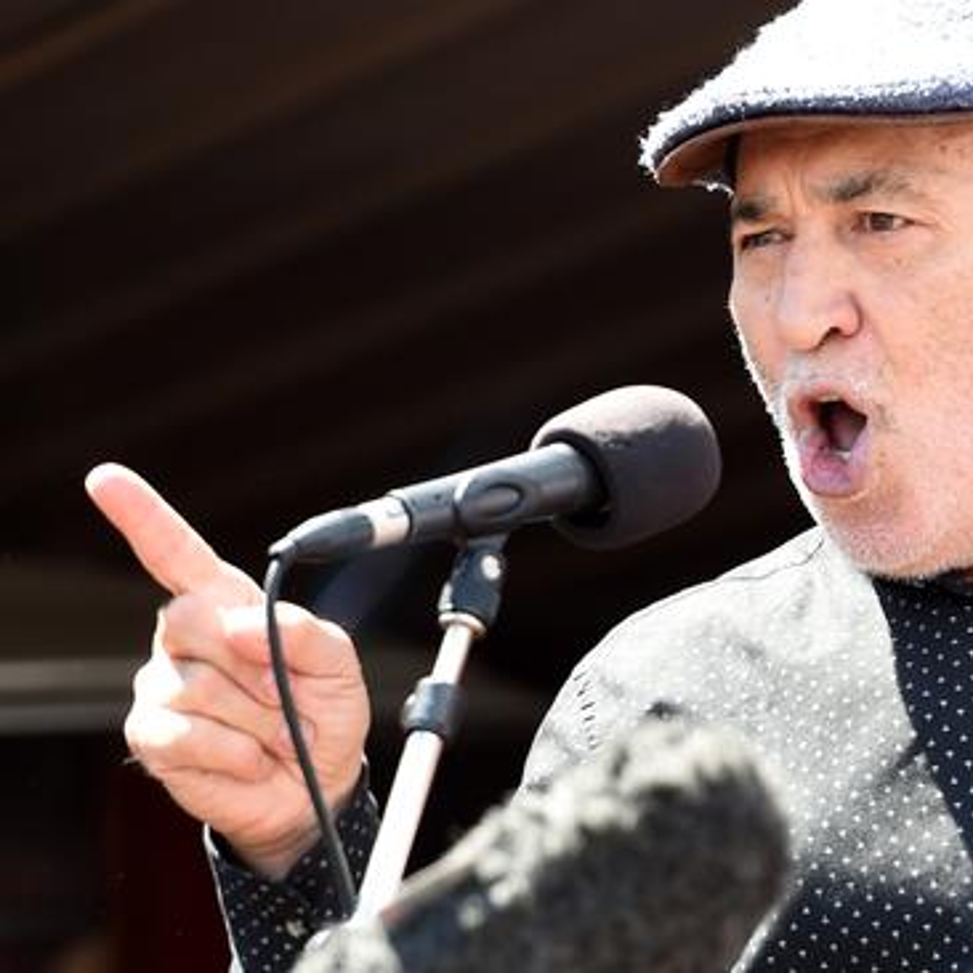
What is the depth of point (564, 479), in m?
4.770
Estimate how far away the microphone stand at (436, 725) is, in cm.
447.3
